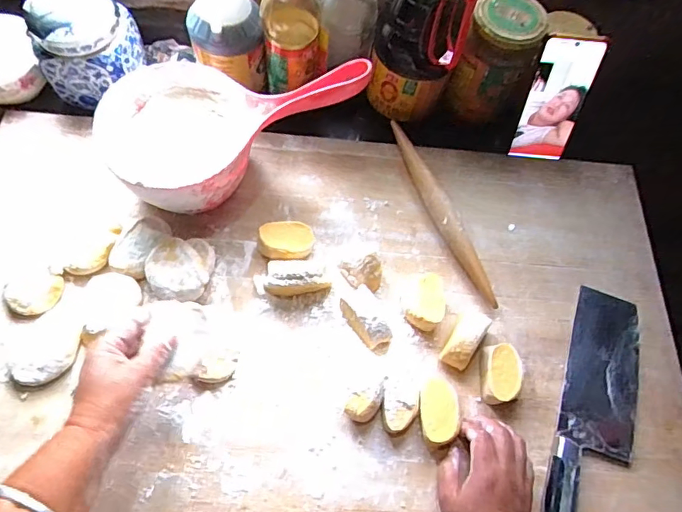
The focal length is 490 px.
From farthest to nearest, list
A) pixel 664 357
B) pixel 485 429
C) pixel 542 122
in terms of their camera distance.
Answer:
pixel 542 122 > pixel 664 357 > pixel 485 429

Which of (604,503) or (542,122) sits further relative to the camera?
(542,122)

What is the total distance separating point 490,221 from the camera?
0.580 metres

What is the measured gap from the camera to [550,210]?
1.944 feet

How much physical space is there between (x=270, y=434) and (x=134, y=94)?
39.5cm

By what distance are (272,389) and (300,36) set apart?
375 mm

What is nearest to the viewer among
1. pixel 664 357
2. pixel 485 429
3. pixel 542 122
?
pixel 485 429

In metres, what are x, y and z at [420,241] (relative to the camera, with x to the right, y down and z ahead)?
(0.092, -0.017, 0.570)

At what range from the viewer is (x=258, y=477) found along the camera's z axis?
46.3 cm

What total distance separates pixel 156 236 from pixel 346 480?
31.8cm

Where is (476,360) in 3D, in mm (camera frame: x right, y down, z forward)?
(142, 110, 514)

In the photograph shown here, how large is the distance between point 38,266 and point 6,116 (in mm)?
218

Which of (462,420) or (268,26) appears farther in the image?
(268,26)

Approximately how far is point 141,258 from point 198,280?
74 millimetres

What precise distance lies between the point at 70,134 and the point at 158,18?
19.7 cm

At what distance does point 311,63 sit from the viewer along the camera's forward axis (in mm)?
574

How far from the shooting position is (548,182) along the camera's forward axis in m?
0.611

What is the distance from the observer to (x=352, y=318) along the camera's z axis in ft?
1.710

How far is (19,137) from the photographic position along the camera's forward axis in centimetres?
58.2

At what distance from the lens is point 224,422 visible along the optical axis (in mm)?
478

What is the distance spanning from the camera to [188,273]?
503mm

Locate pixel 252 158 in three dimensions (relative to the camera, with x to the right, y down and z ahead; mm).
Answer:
(-107, -117, 592)
